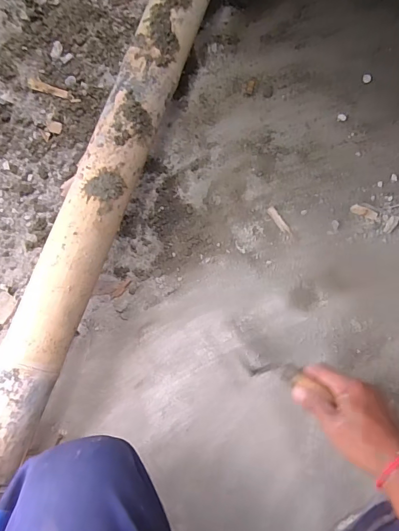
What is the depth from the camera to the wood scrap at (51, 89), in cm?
57.5
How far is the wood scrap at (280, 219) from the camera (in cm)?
59.5
